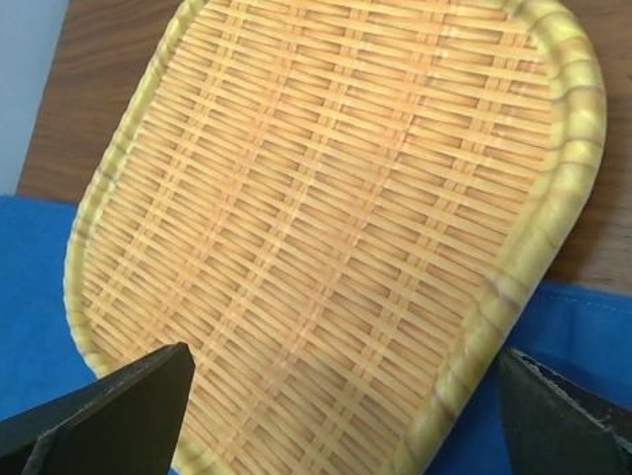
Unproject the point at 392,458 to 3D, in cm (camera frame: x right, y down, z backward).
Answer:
(2.2, 6.3, -14.5)

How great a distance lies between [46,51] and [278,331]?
0.295 meters

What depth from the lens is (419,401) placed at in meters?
0.149

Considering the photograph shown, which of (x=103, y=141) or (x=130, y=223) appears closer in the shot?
(x=130, y=223)

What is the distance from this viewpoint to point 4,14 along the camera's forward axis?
1.183 ft

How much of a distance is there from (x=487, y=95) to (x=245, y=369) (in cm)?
12.5

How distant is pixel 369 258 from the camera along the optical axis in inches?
6.93

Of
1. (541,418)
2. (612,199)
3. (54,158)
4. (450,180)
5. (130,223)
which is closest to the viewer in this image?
(541,418)

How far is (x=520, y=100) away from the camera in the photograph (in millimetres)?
153

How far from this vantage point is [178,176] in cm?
24.2

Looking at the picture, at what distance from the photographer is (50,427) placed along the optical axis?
90mm

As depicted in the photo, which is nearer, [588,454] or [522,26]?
[588,454]

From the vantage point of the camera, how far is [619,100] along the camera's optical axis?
146 millimetres

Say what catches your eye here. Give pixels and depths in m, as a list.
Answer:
- cloth (631, 390): 0.125 m

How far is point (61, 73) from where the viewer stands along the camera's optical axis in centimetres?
35.7

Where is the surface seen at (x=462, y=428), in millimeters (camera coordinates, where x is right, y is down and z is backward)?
(43, 56, -148)

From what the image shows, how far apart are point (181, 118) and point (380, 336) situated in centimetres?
14.6

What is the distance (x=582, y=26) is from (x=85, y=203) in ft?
0.768
